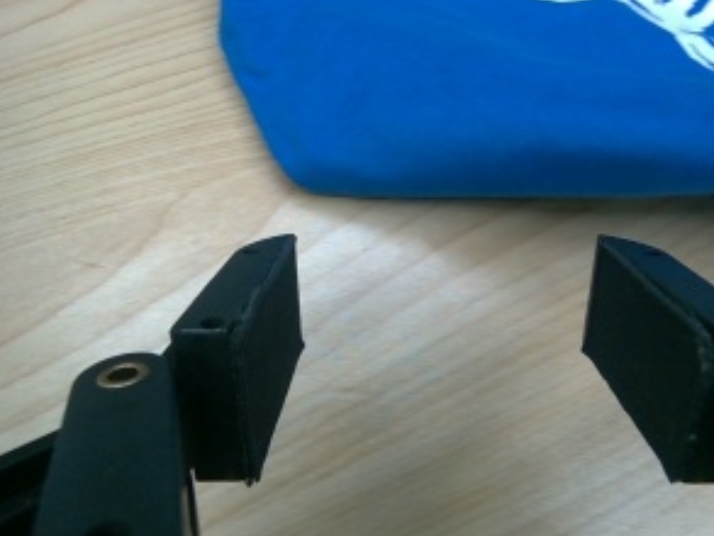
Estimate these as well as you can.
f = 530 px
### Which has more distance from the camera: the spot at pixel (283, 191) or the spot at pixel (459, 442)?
The spot at pixel (283, 191).

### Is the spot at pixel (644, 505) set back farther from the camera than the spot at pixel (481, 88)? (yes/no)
No.

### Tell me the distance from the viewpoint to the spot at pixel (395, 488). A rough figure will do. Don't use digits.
Twelve centimetres.

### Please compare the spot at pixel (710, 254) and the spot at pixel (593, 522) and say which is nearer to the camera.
The spot at pixel (593, 522).

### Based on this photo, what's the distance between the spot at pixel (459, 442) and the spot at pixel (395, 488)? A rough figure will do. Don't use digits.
Two centimetres.

